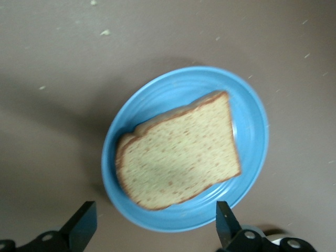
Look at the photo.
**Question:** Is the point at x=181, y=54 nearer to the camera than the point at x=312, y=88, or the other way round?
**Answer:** point at x=181, y=54

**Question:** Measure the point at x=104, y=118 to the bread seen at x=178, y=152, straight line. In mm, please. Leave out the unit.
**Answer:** 87

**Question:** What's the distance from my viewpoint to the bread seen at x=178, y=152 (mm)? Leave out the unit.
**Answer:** 222

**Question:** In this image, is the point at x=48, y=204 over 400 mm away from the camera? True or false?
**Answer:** false

